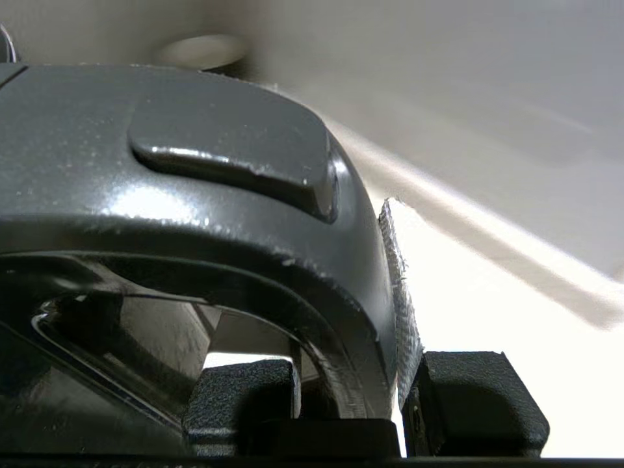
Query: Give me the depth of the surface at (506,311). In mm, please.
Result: About 387 mm
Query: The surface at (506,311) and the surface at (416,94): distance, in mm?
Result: About 213 mm
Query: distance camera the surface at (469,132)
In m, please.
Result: About 0.370 m
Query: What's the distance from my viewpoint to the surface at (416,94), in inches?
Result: About 15.3 in
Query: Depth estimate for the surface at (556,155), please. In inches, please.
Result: About 12.9 in
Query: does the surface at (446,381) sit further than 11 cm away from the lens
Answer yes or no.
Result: No
